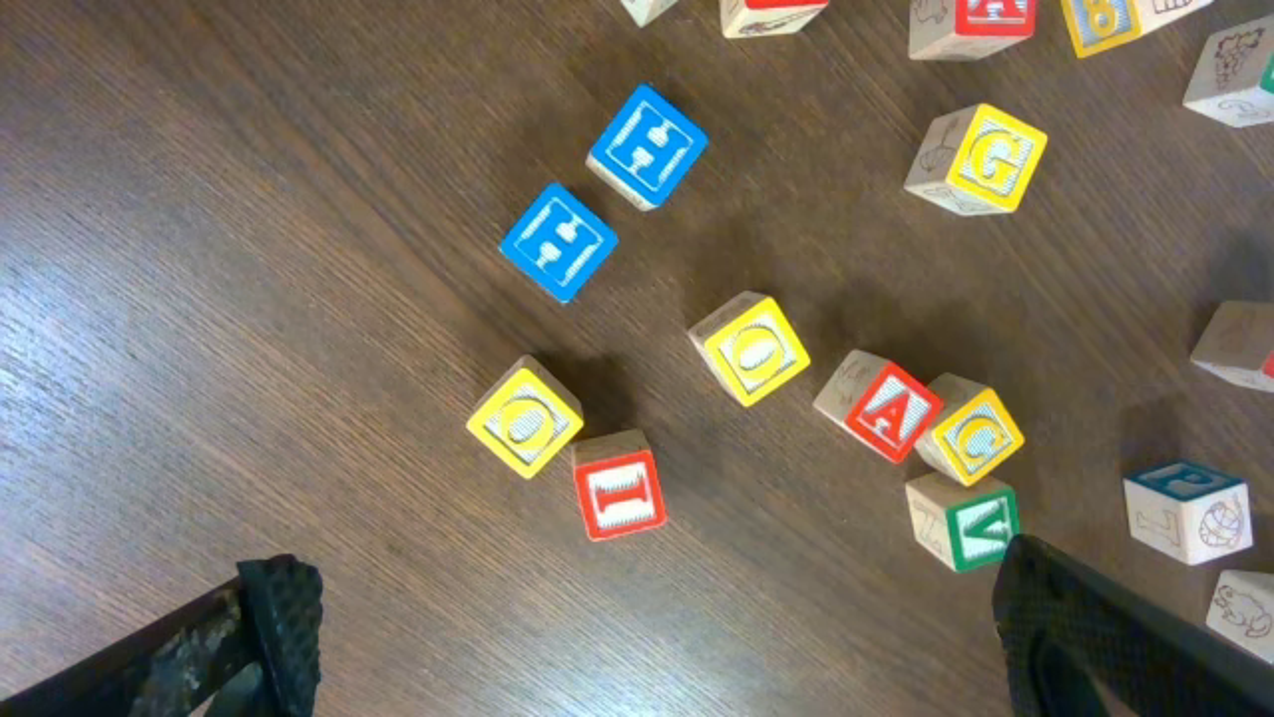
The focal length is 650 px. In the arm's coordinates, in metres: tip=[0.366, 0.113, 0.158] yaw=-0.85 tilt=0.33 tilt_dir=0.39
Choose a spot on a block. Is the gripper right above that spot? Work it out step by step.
Block: at (528, 419)
Spot straight below the gripper: (587, 384)
Offset right in the image ~ -0.022 m
Offset up in the image ~ -0.006 m
Image right, in the arm's axes = (cos(yaw), sin(yaw)) = (cos(-0.85), sin(-0.85)) = (0.660, -0.751)
Image up, in the arm's axes = (-sin(yaw), cos(yaw)) = (0.751, 0.660)
Move = offset right * image right + offset up * image up = -0.022 * (0.660, -0.751) + (-0.006) * (0.751, 0.660) = (-0.019, 0.013) m
New position = tip + move = (0.366, 0.113) + (-0.019, 0.013) = (0.347, 0.126) m
Distance to move = sqrt((-0.019)**2 + 0.013**2) = 0.023 m
Lined up (within 0.02 m)? 0.023 >= 0.02, so no
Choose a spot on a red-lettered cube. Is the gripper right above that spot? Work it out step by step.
Red-lettered cube: at (872, 399)
Spot straight below the gripper: (587, 384)
Offset right in the image ~ 0.106 m
Offset up in the image ~ 0.000 m
Image right, in the arm's axes = (cos(yaw), sin(yaw)) = (cos(-0.85), sin(-0.85)) = (0.660, -0.751)
Image up, in the arm's axes = (-sin(yaw), cos(yaw)) = (0.751, 0.660)
Move = offset right * image right + offset up * image up = 0.106 * (0.660, -0.751) + 0.000 * (0.751, 0.660) = (0.070, -0.080) m
New position = tip + move = (0.366, 0.113) + (0.070, -0.080) = (0.436, 0.033) m
Distance to move = sqrt(0.070**2 + (-0.080)**2) = 0.106 m
Lined up (within 0.02 m)? 0.106 >= 0.02, so no
